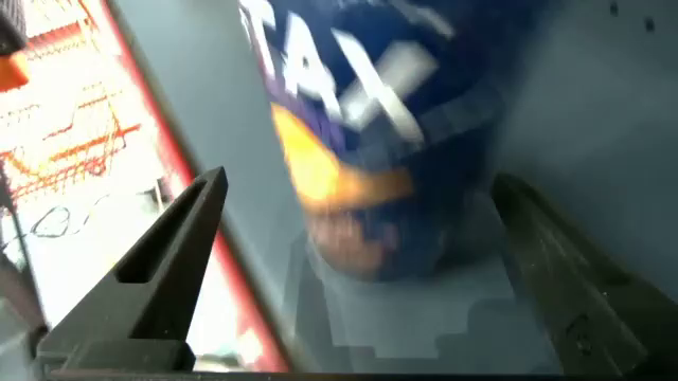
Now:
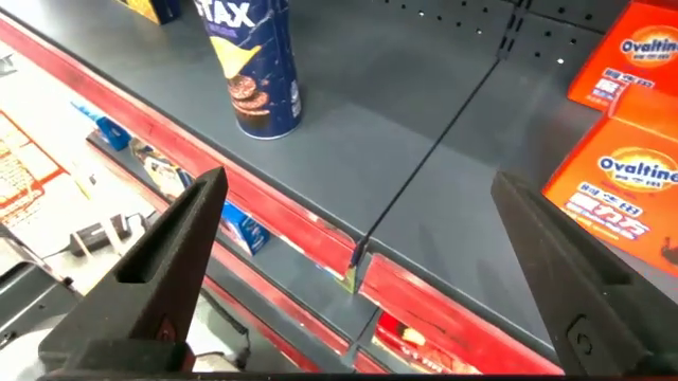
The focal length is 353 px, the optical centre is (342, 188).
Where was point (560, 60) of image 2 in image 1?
out of view
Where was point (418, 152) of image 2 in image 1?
out of view
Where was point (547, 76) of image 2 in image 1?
out of view
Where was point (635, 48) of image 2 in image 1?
out of view
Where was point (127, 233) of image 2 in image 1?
hidden
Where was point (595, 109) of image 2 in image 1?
out of view
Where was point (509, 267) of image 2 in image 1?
out of view
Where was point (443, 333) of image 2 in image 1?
out of view
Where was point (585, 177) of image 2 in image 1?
out of view
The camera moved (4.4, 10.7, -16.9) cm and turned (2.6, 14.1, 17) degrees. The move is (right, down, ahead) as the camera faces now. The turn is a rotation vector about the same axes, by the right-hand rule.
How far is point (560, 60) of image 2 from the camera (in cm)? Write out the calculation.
Same point in image 1: out of view, so can't triangulate
Depth ≈ 38.0 cm
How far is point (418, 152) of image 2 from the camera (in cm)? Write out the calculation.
Same point in image 1: out of view, so can't triangulate
Depth ≈ 32.6 cm
